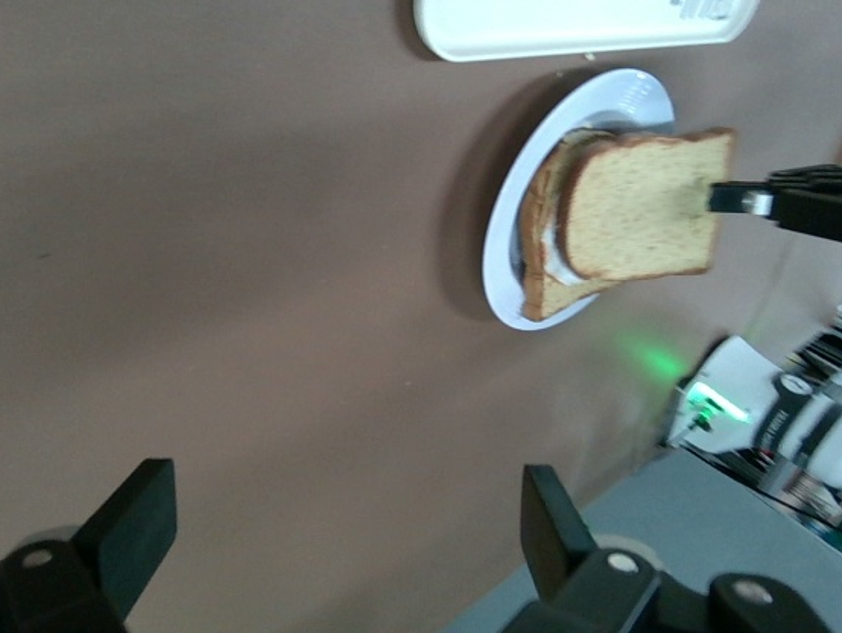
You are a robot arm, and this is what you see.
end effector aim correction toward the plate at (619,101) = 18.2 cm right; 16.6 cm up
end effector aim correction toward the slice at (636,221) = 20.7 cm right; 7.7 cm up
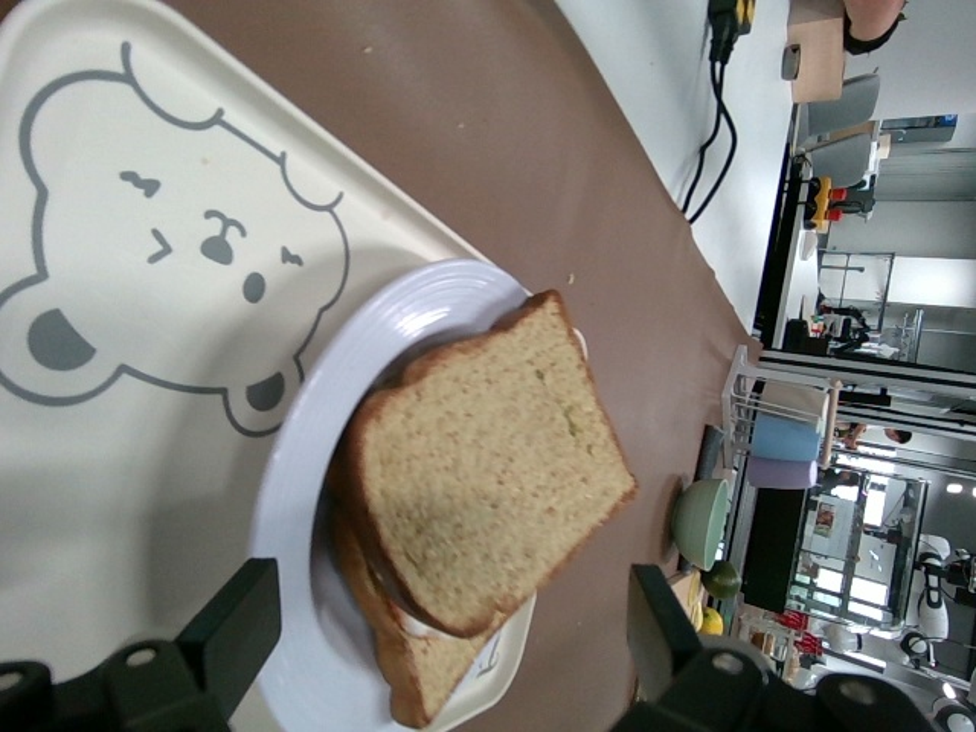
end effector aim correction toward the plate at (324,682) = 5.4 cm left; 6.1 cm down
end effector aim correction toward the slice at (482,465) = 0.6 cm right; 1.6 cm up
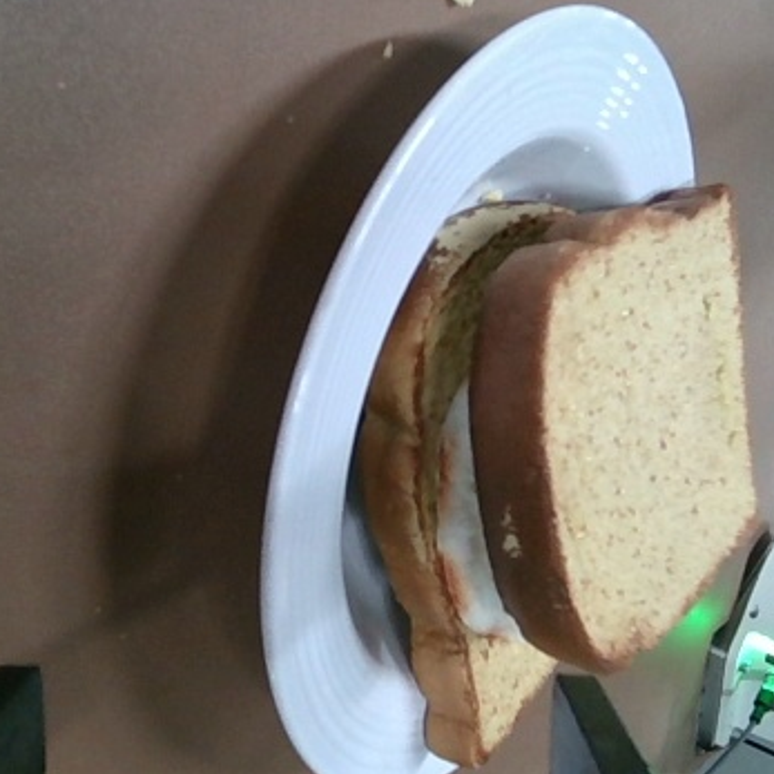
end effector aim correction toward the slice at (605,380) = 7.1 cm right; 6.2 cm up
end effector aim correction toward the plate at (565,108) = 6.3 cm right; 12.9 cm up
